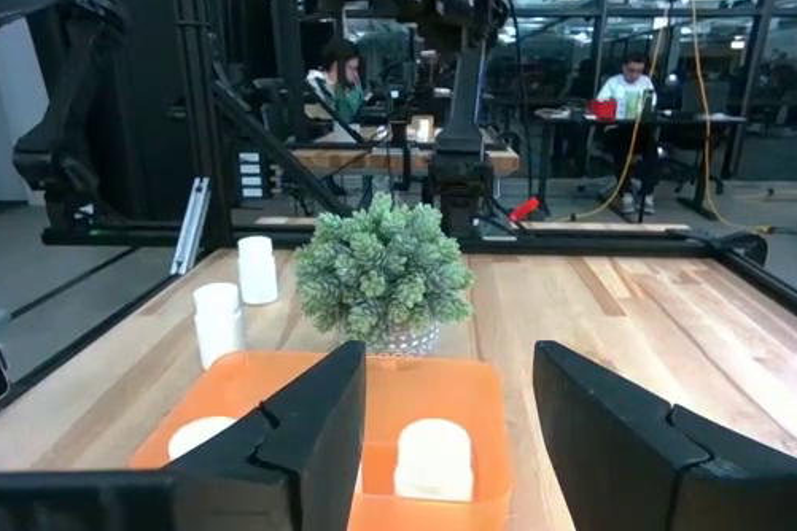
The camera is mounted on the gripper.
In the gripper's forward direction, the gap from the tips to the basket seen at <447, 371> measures 20 centimetres.
